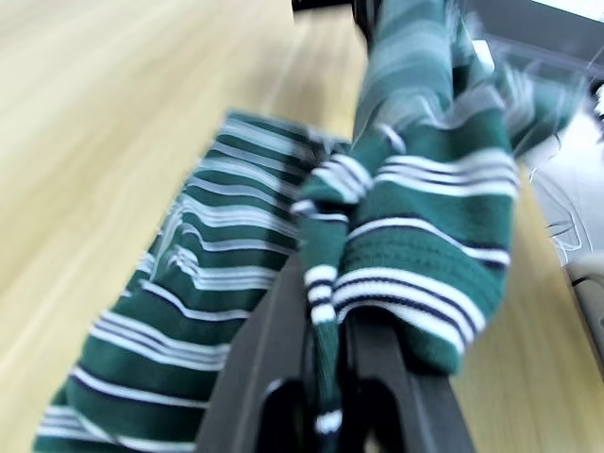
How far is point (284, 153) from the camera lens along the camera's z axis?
0.814 feet

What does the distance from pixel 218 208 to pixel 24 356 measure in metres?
0.127

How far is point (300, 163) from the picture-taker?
0.237 metres

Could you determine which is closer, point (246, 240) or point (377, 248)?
point (377, 248)

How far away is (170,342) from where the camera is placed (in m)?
0.142

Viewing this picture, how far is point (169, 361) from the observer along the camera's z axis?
13.7cm

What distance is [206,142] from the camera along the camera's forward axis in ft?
0.822

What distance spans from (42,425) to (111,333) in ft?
0.157

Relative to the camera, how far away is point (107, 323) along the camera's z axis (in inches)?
5.55

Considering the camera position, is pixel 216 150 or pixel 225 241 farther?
pixel 216 150

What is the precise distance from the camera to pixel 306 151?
0.829 ft

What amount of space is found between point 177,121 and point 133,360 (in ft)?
0.719

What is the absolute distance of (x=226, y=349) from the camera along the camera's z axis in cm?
14.3

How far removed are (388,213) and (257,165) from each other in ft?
0.622

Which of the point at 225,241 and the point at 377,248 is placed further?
the point at 225,241

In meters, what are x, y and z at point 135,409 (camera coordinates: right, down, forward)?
(-0.075, 0.071, 0.122)

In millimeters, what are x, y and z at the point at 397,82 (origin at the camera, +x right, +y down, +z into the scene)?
(38, -70, 125)

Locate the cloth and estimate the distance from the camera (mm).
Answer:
[416,236], 61 mm
